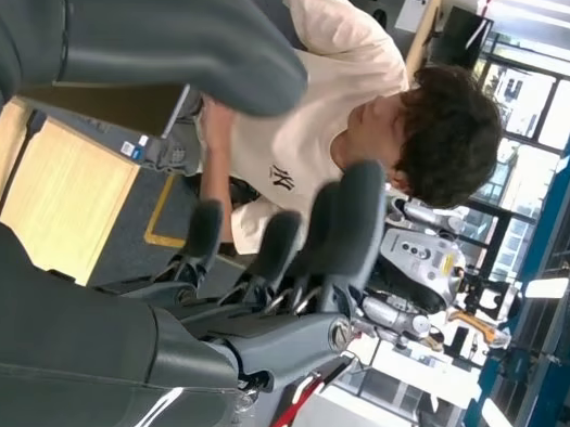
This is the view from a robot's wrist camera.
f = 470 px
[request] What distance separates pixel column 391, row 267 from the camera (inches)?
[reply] 86.5 in
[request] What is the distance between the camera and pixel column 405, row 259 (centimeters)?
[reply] 218.3 cm
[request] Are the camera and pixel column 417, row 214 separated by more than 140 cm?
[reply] yep
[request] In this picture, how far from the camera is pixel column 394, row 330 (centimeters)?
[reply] 212.6 cm
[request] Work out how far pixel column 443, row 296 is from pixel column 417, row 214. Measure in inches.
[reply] 19.3 in
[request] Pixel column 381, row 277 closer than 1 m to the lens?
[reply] nope
